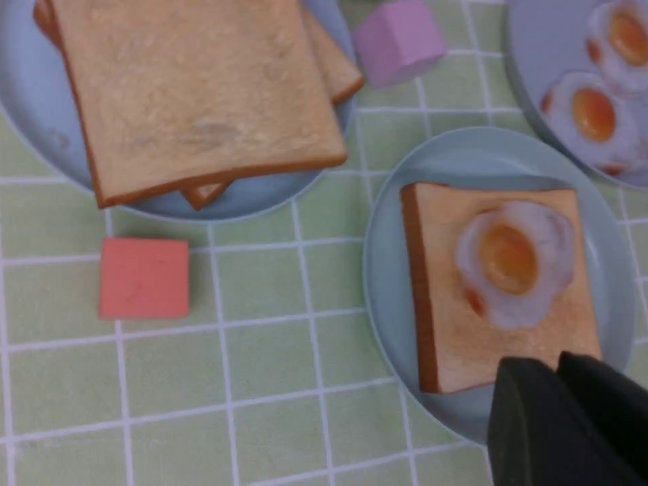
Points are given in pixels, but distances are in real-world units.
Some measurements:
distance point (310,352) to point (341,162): 10.0 centimeters
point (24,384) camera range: 26.5 centimeters
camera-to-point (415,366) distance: 33.6 centimeters
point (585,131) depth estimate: 42.0 centimeters
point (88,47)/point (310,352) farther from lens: point (310,352)
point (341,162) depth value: 29.3 centimeters
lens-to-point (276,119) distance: 28.4 centimeters
